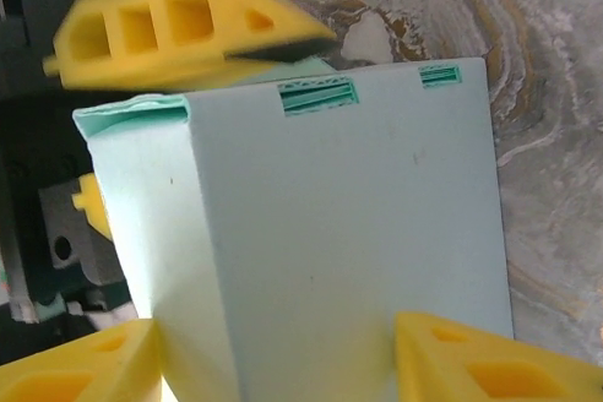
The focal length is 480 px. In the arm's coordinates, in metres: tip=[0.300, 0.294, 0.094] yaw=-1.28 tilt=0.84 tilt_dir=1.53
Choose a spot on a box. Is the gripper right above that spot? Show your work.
Box: pixel (297, 211)
Where the gripper would land: (277, 338)
Error right in the image ~ 0.010 m
Error up in the image ~ 0.028 m
Image right, in the arm's axes = (cos(yaw), sin(yaw)) = (cos(-1.28), sin(-1.28)) = (0.287, -0.958)
Image up, in the arm's axes = (-sin(yaw), cos(yaw)) = (0.958, 0.287)
Move = error right * image right + error up * image up = 0.010 * (0.287, -0.958) + 0.028 * (0.958, 0.287) = (0.030, -0.002) m
Target = tip + move = (0.300, 0.294) + (0.030, -0.002) = (0.330, 0.292) m
Distance to move = sqrt(0.030**2 + (-0.002)**2) = 0.030 m
Lined up (within 0.02 m)? 0.030 >= 0.02, so no
